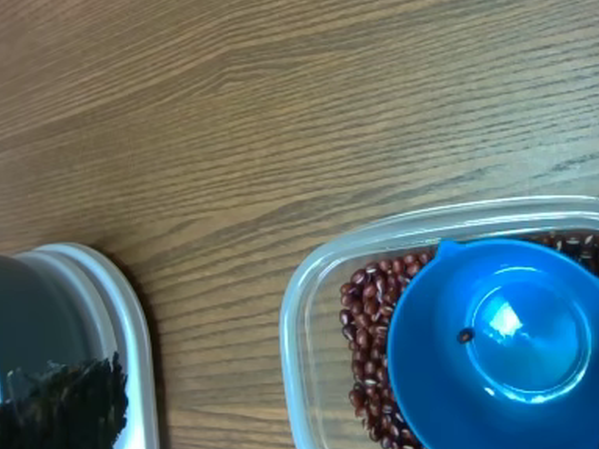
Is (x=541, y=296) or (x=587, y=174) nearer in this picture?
(x=541, y=296)

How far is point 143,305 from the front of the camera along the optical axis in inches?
14.39

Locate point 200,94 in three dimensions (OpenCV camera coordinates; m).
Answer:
(-0.062, -0.084, 0.337)

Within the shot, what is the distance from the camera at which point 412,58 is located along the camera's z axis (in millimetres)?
261

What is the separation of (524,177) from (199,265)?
0.682ft

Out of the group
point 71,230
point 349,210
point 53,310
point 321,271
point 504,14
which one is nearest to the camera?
point 321,271

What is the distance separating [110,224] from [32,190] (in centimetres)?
9.2

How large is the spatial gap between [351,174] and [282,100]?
6.4 cm

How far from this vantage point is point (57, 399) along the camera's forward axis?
8.2cm

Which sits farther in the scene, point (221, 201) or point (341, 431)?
point (221, 201)

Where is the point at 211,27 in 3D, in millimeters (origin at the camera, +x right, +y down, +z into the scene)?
(-55, -127, 332)

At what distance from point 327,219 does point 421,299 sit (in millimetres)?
106

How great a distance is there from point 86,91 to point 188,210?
133 millimetres

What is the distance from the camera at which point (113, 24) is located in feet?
1.245

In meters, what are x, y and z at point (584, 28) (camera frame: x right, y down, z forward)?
(0.133, -0.091, 0.216)

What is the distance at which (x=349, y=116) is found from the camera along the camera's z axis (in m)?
0.281

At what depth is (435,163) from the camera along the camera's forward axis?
25.6cm

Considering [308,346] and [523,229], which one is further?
[308,346]

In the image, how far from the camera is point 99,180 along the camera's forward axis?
1.273 feet

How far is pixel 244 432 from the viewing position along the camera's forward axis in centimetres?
32.2

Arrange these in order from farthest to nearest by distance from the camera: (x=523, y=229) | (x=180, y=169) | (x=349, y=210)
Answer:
1. (x=180, y=169)
2. (x=349, y=210)
3. (x=523, y=229)

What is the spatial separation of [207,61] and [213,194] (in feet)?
0.283

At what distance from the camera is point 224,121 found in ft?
1.075
